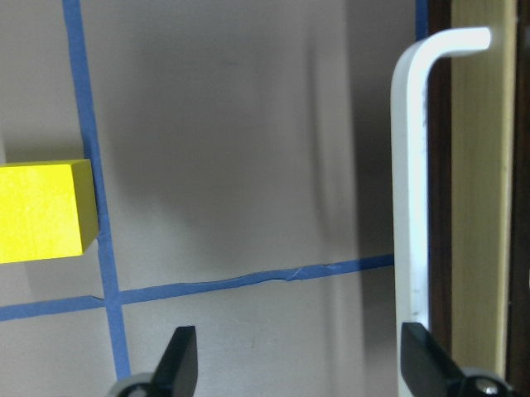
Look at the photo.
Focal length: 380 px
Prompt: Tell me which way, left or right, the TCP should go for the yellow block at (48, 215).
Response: The yellow block at (48, 215)? left.

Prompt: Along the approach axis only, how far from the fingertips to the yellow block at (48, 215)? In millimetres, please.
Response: That'd be 52 mm.

